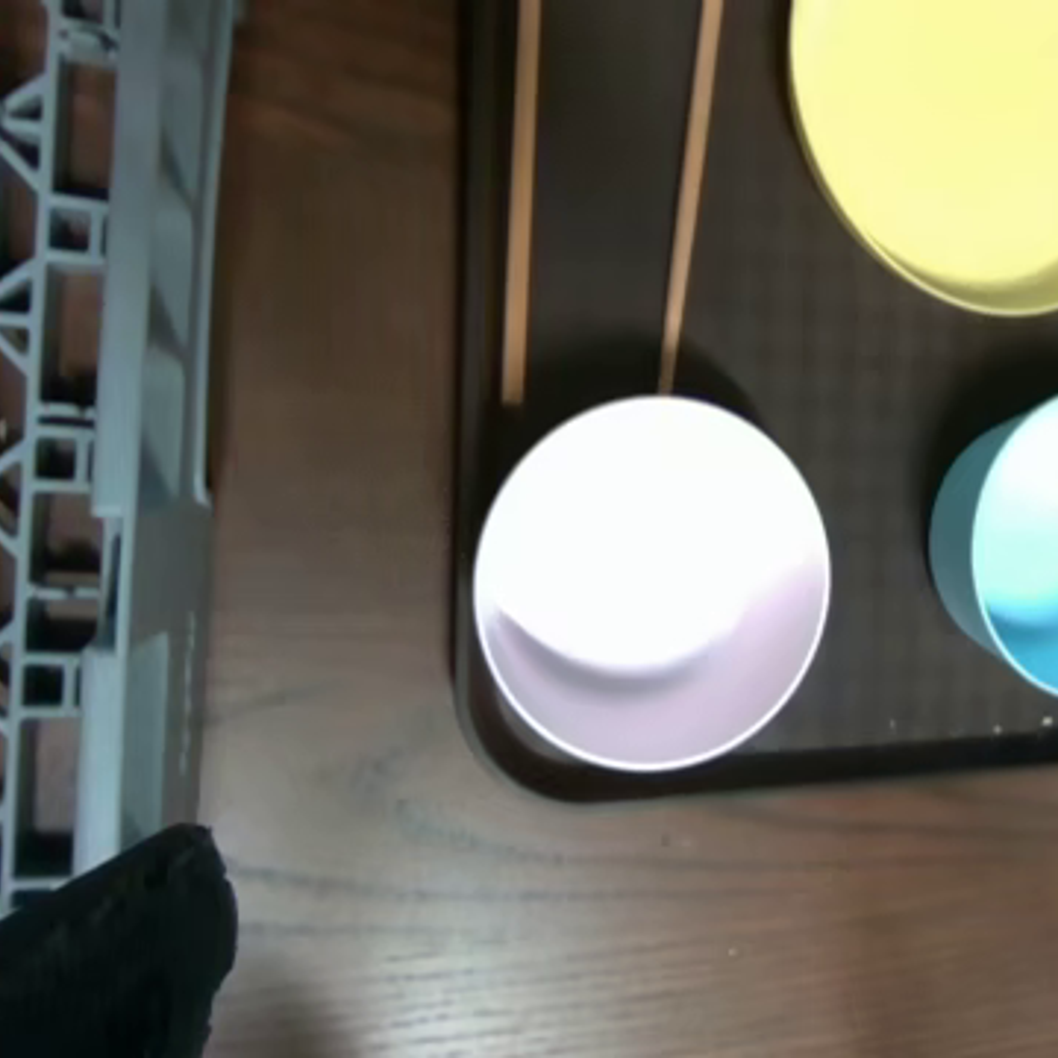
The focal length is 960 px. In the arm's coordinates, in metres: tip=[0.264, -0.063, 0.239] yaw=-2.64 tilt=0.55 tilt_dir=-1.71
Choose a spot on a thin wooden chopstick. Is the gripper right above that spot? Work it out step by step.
Thin wooden chopstick: pixel (671, 312)
Where the gripper would land: (414, 609)
Gap right in the picture ≈ 0.089 m
Gap up in the picture ≈ 0.108 m
Picture right, in the arm's axes = (cos(yaw), sin(yaw)) = (cos(-2.64), sin(-2.64)) = (-0.877, -0.481)
Picture up, in the arm's axes = (-sin(yaw), cos(yaw)) = (0.481, -0.877)
Move = gap right × picture right + gap up × picture up = 0.089 × (-0.877, -0.481) + 0.108 × (0.481, -0.877) = (-0.026, -0.138) m
New position = tip + move = (0.264, -0.063) + (-0.026, -0.138) = (0.238, -0.201) m
Length of the move = √((-0.026)² + (-0.138)²) = 0.140 m
Lined up (within 0.02 m)? 0.140 ≥ 0.02, so no
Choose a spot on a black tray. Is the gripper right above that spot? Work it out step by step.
Black tray: pixel (868, 371)
Where the gripper would land: (414, 609)
Gap right in the picture ≈ 0.173 m
Gap up in the picture ≈ 0.091 m
Picture right, in the arm's axes = (cos(yaw), sin(yaw)) = (cos(-2.64), sin(-2.64)) = (-0.877, -0.481)
Picture up, in the arm's axes = (-sin(yaw), cos(yaw)) = (0.481, -0.877)
Move = gap right × picture right + gap up × picture up = 0.173 × (-0.877, -0.481) + 0.091 × (0.481, -0.877) = (-0.108, -0.163) m
New position = tip + move = (0.264, -0.063) + (-0.108, -0.163) = (0.156, -0.226) m
Length of the move = √((-0.108)² + (-0.163)²) = 0.196 m
Lined up (within 0.02 m)? 0.196 ≥ 0.02, so no
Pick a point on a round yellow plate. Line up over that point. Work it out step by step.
Round yellow plate: pixel (991, 107)
Where the gripper would land: (414, 609)
Gap right in the picture ≈ 0.227 m
Gap up in the picture ≈ 0.204 m
Picture right, in the arm's axes = (cos(yaw), sin(yaw)) = (cos(-2.64), sin(-2.64)) = (-0.877, -0.481)
Picture up, in the arm's axes = (-sin(yaw), cos(yaw)) = (0.481, -0.877)
Move = gap right × picture right + gap up × picture up = 0.227 × (-0.877, -0.481) + 0.204 × (0.481, -0.877) = (-0.101, -0.288) m
New position = tip + move = (0.264, -0.063) + (-0.101, -0.288) = (0.163, -0.351) m
Length of the move = √((-0.101)² + (-0.288)²) = 0.305 m
Lined up before moving (within 0.02 m)? 0.305 ≥ 0.02, so no
